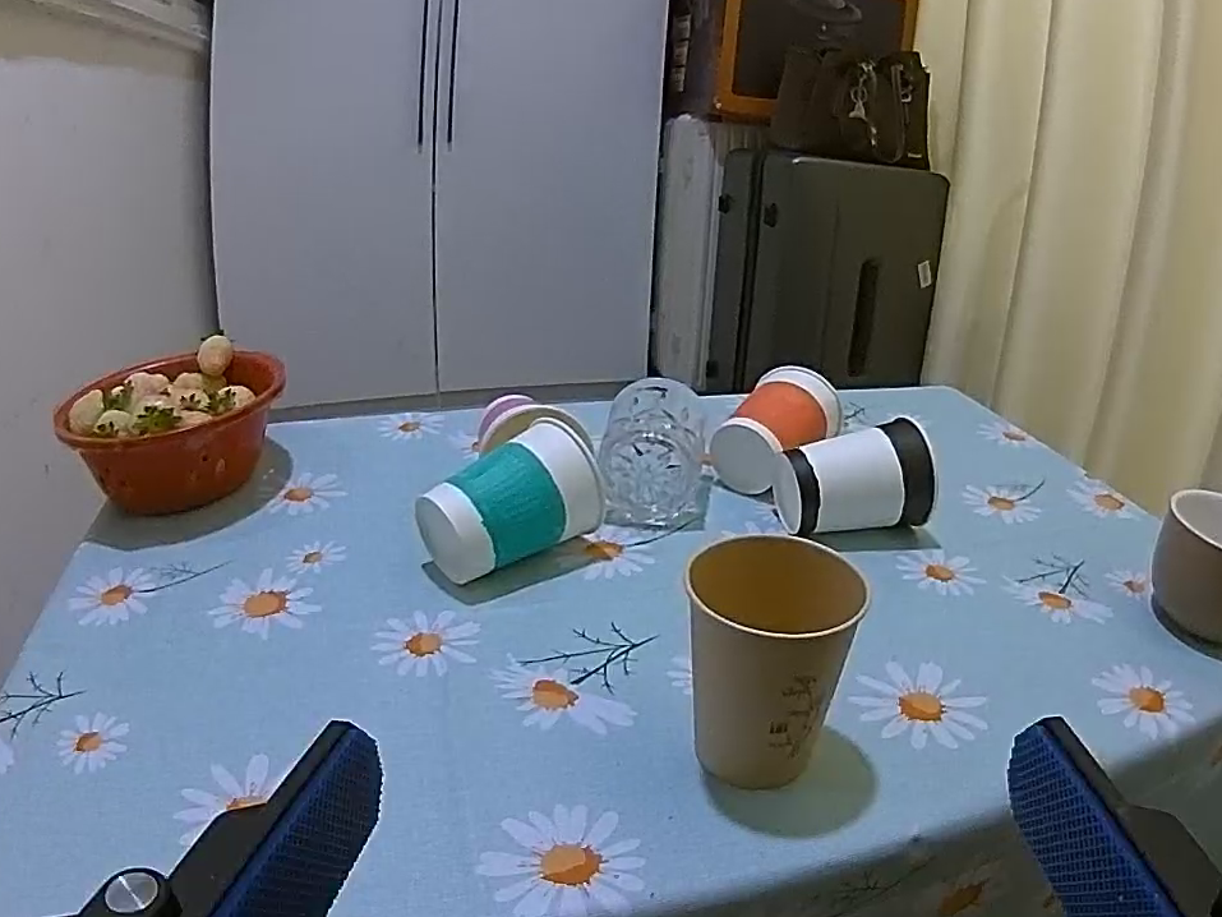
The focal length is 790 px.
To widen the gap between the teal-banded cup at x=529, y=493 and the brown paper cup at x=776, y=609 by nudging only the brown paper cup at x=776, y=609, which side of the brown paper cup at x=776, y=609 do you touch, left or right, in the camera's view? left
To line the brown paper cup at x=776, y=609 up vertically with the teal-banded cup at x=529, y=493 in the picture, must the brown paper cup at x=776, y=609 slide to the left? yes
